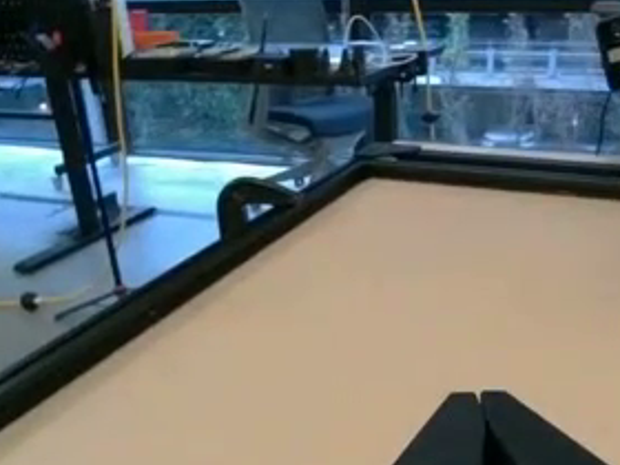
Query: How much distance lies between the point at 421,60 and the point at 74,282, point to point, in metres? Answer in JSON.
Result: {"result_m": 1.39}
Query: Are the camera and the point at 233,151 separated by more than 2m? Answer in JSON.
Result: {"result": true}
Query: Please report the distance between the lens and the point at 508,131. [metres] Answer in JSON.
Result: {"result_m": 3.14}
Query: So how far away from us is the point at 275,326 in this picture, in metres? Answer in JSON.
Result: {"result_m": 0.49}
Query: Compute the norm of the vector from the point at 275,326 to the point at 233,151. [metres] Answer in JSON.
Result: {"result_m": 2.96}
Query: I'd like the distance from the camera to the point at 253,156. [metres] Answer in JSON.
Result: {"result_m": 3.39}
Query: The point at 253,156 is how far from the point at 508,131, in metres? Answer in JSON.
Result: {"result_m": 1.16}
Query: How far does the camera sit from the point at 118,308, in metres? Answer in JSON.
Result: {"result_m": 0.50}
